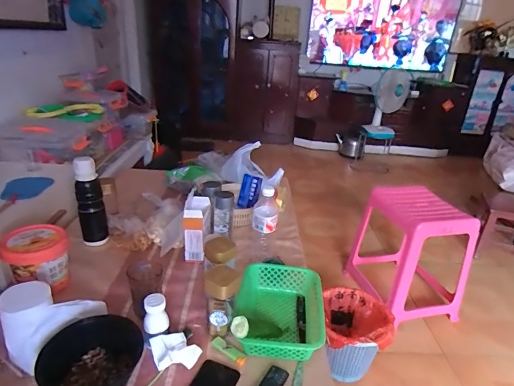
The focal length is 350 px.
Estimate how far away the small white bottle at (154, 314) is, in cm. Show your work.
Edges: (156, 293), (156, 334)
Real size ≈ 8.2 cm
Size in pixels = 334 − 293 = 41 px
Distance from the camera = focal length × real size / size in pixels = 350 × 8.2 / 41 = 70.0 cm
